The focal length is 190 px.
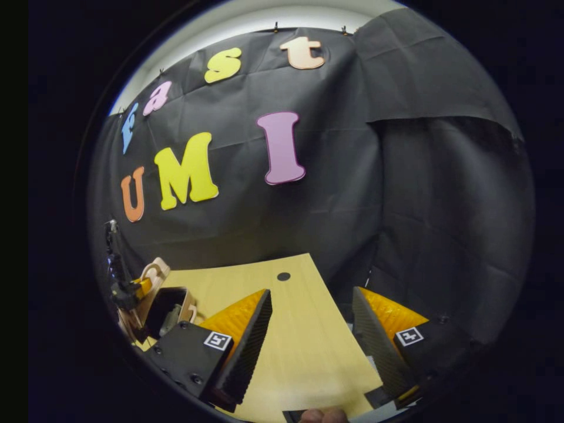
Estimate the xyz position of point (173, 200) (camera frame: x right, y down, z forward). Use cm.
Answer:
(-48.6, -6.9, 76.6)

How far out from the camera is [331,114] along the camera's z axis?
0.717 m

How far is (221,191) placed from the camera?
774 millimetres

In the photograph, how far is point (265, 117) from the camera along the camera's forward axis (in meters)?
0.695

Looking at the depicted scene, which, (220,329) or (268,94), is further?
(268,94)

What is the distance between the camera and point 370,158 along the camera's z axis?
77.0cm

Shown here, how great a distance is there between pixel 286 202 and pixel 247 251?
1.003 ft

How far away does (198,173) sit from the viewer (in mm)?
746

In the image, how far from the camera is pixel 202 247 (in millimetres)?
825

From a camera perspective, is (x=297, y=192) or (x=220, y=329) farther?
(x=297, y=192)

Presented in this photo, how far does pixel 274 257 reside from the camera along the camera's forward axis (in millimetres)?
873

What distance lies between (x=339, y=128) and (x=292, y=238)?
1.930 ft

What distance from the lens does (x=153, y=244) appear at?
78.2 centimetres

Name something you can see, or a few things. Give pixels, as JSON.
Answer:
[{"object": "wooden table", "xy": [298, 352]}]

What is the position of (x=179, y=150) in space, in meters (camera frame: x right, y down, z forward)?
(-0.446, -0.303, 0.710)

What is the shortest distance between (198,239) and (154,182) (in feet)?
1.233

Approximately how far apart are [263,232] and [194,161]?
459mm
